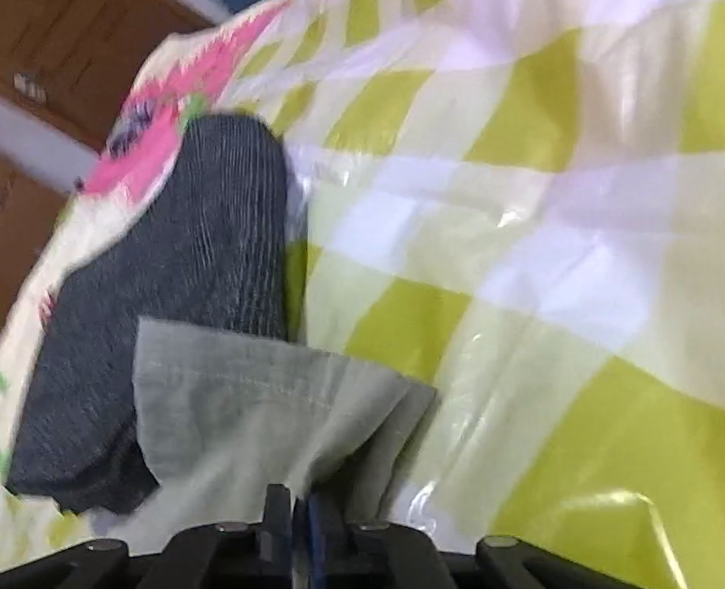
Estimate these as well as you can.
Q1. Distance from camera to the point at (72, 222) minus distance to the hem at (272, 381): what is it? Give it in inches. A rough figure will do.
A1. 30

Q2. Which is the more distant of the point at (456, 403) and the point at (388, 363)?
A2. point at (388, 363)

Q3. Give me the range from the camera to the point at (242, 275). Give it in inches. A rough figure will do.
A3. 10

Q4. How far would I have to move to get from the point at (456, 403) to the hem at (272, 381) in a straight line? Give it in inches. A rough figure will do.
A4. 2

Q5. Distance of the point at (639, 352) from the lens? Give it in inches. A rough figure will do.
A5. 5

